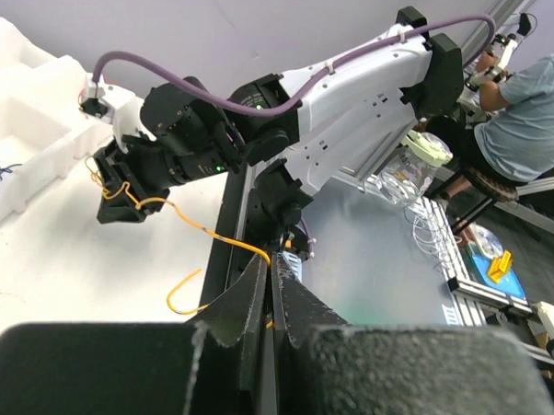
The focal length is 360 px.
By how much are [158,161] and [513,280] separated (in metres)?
2.501

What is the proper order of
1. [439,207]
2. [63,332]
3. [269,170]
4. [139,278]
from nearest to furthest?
1. [63,332]
2. [139,278]
3. [269,170]
4. [439,207]

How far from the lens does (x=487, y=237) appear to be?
2547 millimetres

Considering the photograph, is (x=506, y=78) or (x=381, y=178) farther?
(x=506, y=78)

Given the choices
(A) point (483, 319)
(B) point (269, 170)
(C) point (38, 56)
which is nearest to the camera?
(B) point (269, 170)

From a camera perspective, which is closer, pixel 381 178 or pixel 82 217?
pixel 82 217

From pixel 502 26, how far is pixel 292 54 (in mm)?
392

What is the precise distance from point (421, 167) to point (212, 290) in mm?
609

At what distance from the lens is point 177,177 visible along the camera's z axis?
0.423m

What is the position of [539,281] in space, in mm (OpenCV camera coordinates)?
(2152, 603, 2933)

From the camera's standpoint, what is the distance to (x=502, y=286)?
7.082 feet

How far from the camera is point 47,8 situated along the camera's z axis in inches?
27.65

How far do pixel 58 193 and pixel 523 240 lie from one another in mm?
3777

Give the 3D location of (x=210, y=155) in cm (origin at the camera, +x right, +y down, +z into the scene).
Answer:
(-7.4, -5.7, 40.0)

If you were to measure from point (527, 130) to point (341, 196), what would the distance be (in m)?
1.287

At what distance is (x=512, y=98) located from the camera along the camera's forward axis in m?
1.598

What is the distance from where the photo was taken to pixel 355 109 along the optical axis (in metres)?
0.500

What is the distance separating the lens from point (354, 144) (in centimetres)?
52.7

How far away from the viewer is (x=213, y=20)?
70.7 cm

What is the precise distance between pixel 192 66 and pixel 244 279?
0.754m

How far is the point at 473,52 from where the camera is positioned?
0.716 meters

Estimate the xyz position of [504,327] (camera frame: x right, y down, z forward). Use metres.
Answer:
(0.501, 0.263, 0.785)
